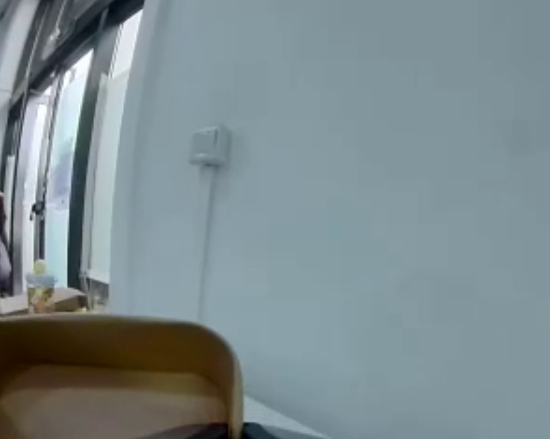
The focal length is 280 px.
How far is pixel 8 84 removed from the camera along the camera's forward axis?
285.9cm

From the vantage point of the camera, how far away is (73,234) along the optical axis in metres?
1.506

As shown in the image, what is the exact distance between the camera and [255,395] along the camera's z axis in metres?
0.513

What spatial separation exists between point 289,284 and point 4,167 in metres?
4.281

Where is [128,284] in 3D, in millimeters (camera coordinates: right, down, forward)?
(-435, 181, 751)

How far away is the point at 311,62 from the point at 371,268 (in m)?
0.415

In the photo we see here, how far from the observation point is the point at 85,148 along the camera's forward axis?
1.554 metres

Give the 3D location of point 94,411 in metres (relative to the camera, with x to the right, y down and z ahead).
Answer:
(-0.095, 0.098, 0.106)

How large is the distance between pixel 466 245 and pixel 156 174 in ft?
2.346

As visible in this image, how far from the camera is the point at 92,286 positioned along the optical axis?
152.6 cm

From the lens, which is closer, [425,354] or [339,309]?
[425,354]

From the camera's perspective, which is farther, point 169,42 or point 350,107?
point 169,42

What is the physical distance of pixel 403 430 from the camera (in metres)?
0.374

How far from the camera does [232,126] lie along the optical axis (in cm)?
63.7

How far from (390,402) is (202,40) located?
0.927m

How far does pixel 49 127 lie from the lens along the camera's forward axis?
193.9cm

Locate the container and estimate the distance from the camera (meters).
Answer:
(77,400), 0.108 meters

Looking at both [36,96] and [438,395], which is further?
[36,96]
